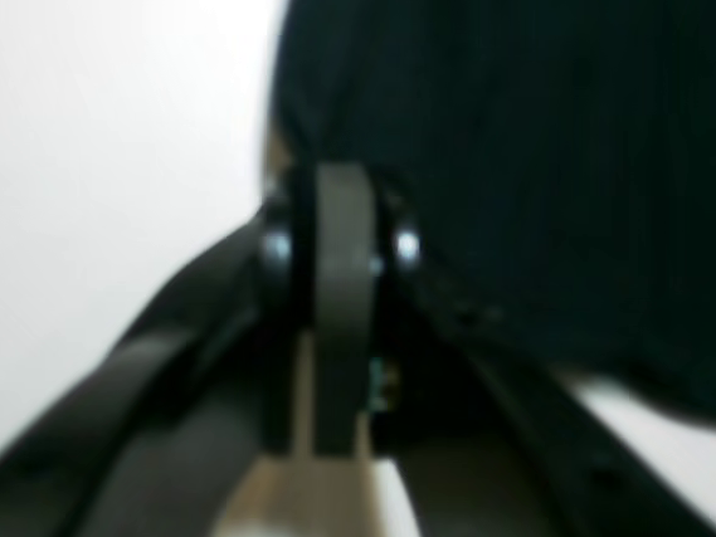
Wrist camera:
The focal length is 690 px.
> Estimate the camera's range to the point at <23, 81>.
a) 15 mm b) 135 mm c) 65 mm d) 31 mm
b
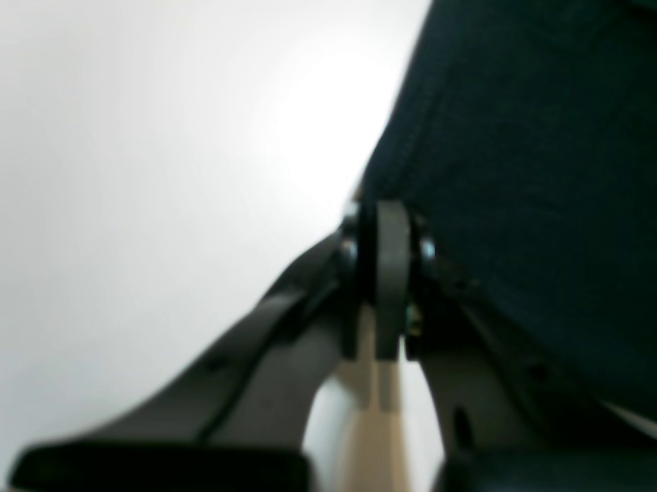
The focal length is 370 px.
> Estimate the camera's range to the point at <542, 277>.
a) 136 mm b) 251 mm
a
